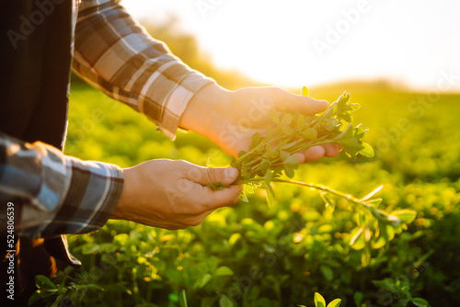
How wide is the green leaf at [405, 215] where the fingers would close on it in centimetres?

1.5

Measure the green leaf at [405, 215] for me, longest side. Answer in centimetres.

2.9

